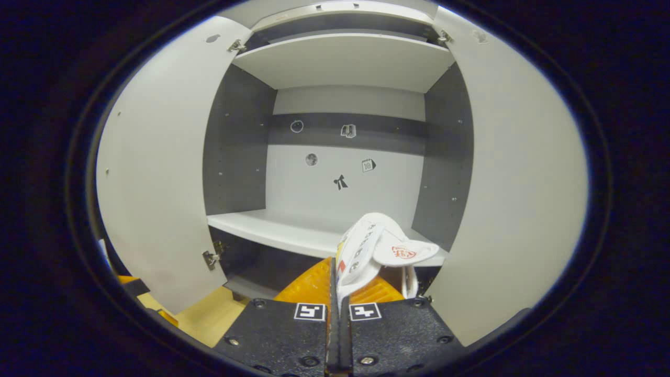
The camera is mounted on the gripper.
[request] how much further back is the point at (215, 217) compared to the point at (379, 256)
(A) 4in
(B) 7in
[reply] B
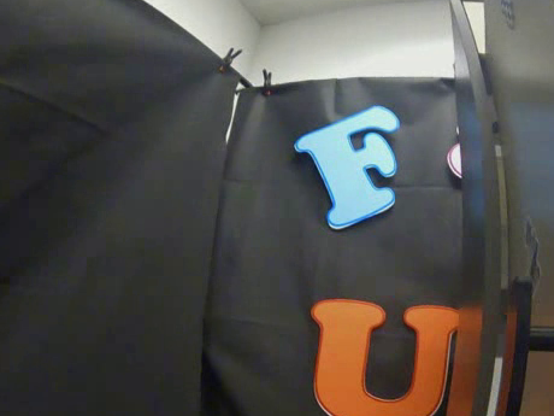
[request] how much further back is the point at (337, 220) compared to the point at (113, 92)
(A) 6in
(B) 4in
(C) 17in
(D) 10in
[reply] A
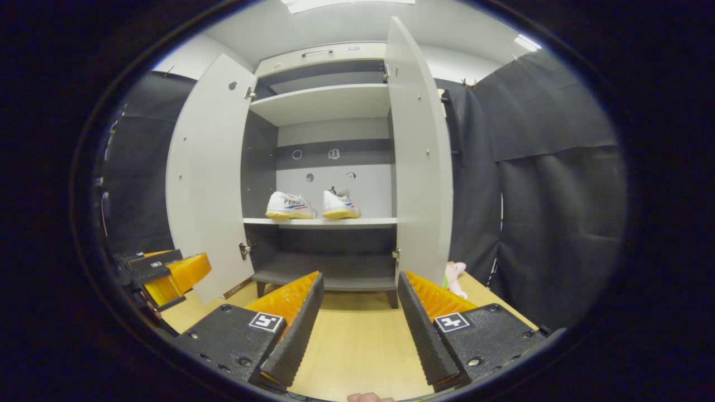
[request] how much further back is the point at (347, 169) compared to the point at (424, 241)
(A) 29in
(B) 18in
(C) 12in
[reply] B
